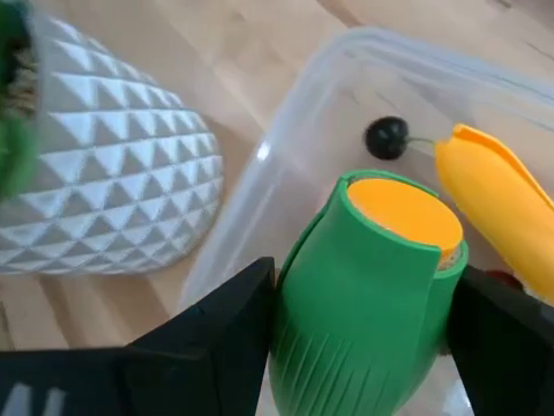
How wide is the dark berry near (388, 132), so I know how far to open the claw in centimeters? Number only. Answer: 2.3
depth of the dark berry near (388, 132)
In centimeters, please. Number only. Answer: 20.2
